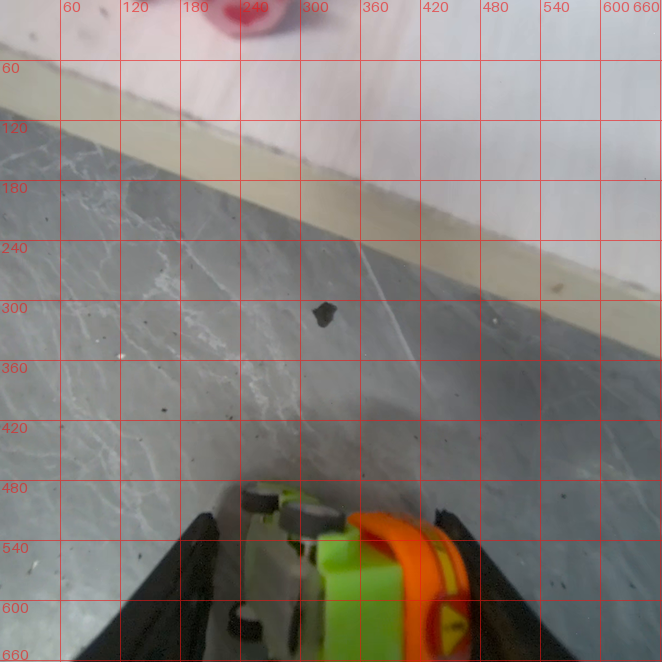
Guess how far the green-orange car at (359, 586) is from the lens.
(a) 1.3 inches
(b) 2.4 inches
b
